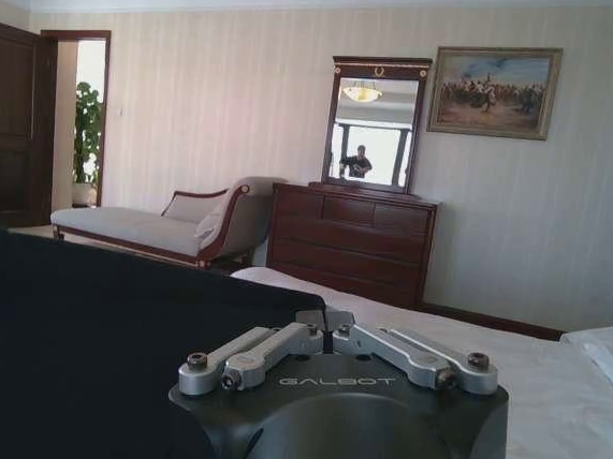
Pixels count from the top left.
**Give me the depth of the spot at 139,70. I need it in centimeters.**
399.0 cm

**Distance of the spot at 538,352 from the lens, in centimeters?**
118.1 cm

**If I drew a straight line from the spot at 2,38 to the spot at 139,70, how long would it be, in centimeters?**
134.6 cm

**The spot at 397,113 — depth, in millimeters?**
3191 mm

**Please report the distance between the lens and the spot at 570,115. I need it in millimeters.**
2845 mm

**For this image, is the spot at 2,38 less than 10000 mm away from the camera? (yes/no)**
yes

